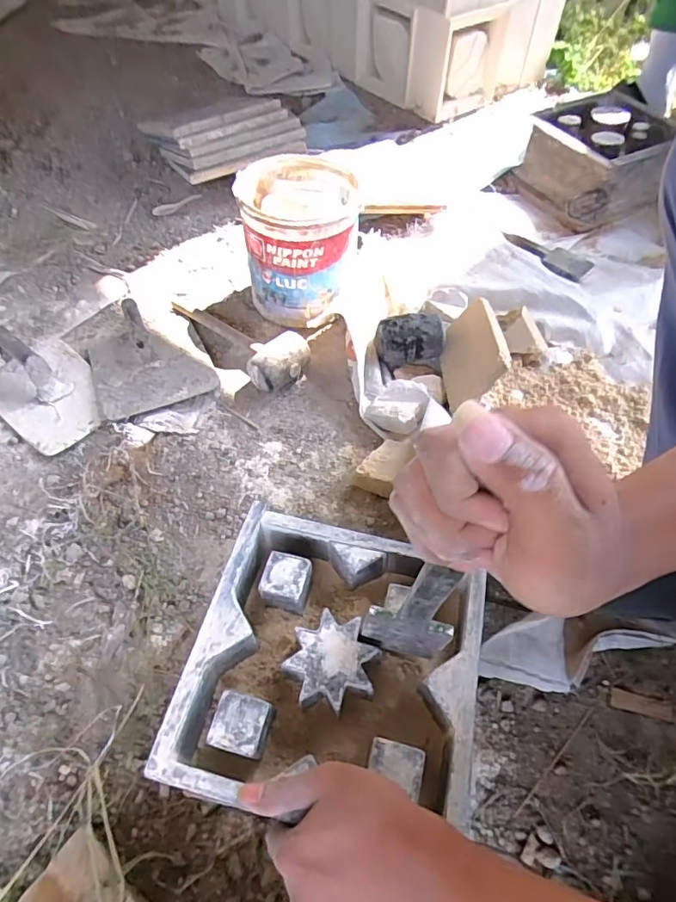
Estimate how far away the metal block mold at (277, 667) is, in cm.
43.6
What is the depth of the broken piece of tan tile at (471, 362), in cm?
72.2
